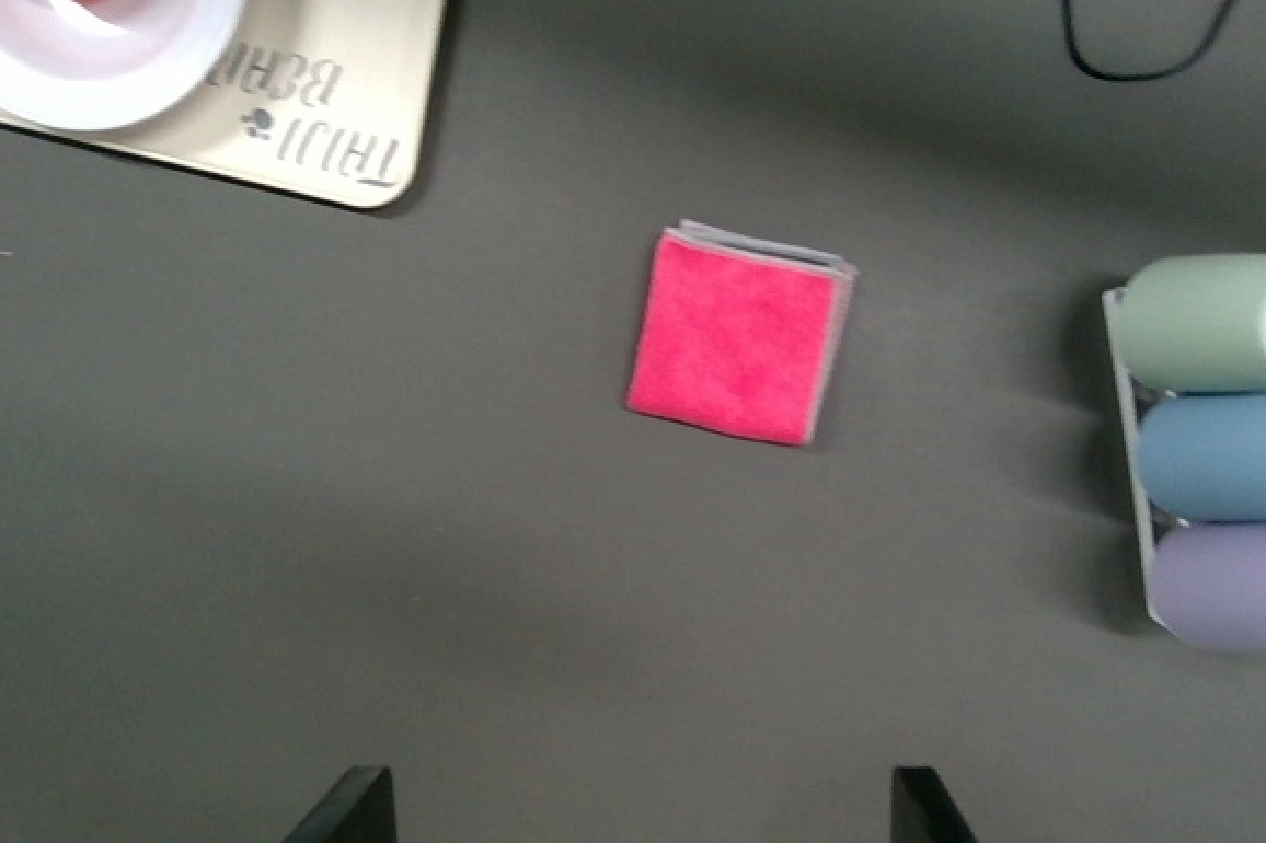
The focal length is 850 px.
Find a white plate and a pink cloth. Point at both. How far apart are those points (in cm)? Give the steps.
White plate: at (104, 62), depth ≈ 53.0 cm
Pink cloth: at (743, 325), depth ≈ 53.0 cm
Difference across the image ≈ 43.7 cm
Depth difference = 53.0 - 53.0 = 0.0 cm
Total distance = √(difference across the image² + depth difference²) = √(43.7² + 0.0²) = 43.7 cm
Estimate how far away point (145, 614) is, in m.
0.589
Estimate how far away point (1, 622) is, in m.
0.593
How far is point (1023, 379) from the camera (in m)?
0.546
